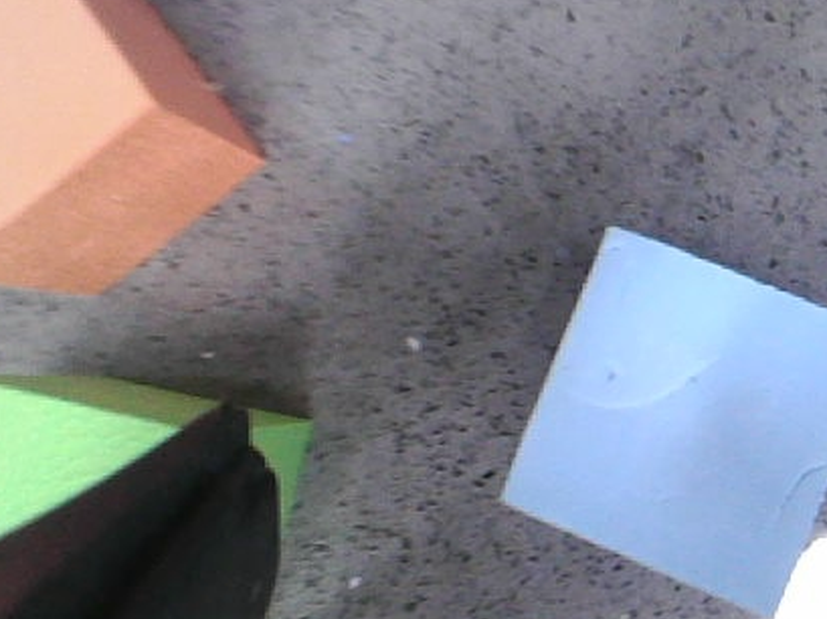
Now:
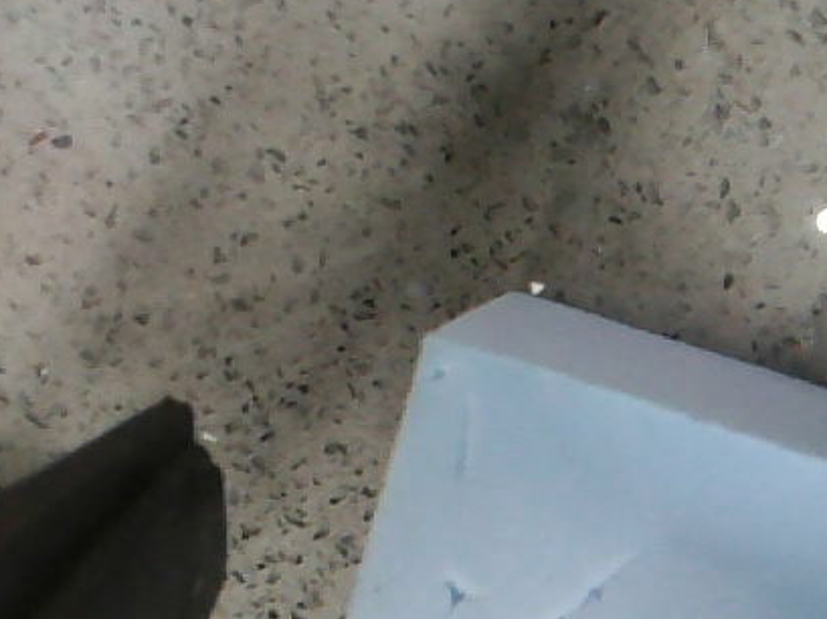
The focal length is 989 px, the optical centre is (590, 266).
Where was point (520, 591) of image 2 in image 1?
[648, 375]
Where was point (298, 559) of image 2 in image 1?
[463, 428]
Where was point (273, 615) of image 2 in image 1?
[441, 468]
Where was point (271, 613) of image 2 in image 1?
[439, 466]
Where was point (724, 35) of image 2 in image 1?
[782, 107]
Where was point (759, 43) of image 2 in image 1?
[804, 114]
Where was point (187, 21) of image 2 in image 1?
[437, 72]
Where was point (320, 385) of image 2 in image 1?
[492, 311]
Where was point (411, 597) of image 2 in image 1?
[584, 374]
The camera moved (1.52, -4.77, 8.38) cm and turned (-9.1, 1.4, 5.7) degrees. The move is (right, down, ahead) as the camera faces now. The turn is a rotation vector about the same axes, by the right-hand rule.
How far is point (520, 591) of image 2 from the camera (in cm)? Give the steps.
Match in image 1: (648, 375)
Lens distortion: small
Without the rotation = (648, 375) rotated by (9.1, -1.4, -5.7) degrees = (626, 213)
Shift in y = 213 − 591 = -378 px
Pixels from centre = 213 − 266 = -53 px
Depth = (focal length × move down − pixels from centre × move ahead) / shift = (989 × (-4.77) − (-53) × 8.38) / (-378) = (-4717.53 − (-444.14)) / (-378) = -4273.39 / (-378) = 11.3 cm
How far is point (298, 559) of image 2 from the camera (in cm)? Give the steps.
Match in image 1: (463, 428)
Lens distortion: small
Without the rotation = (463, 428) rotated by (9.1, -1.4, -5.7) degrees = (449, 283)
Shift in y = 283 − 559 = -276 px
Pixels from centre = 283 − 266 = 17 px
Depth = (focal length × move down − pixels from centre × move ahead) / shift = (989 × (-4.77) − 17 × 8.38) / (-276) = (-4717.53 − 142.46) / (-276) = -4859.99 / (-276) = 17.6 cm
